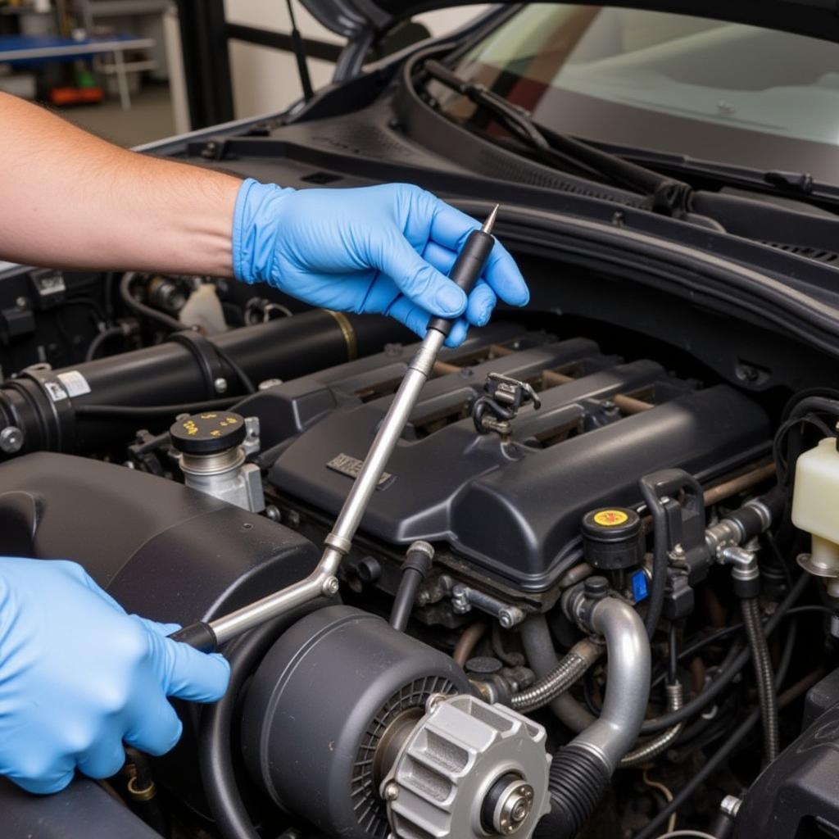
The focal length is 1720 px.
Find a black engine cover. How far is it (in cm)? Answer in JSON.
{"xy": [488, 469], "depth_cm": 126.1}
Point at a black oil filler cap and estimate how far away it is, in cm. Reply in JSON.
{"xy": [208, 432], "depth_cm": 127.3}
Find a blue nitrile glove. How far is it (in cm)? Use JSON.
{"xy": [369, 252], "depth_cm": 125.6}
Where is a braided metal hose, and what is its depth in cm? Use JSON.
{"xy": [762, 678], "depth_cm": 127.0}
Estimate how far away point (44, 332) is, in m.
1.712
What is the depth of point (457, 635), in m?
1.288
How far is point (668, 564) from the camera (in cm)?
124.6
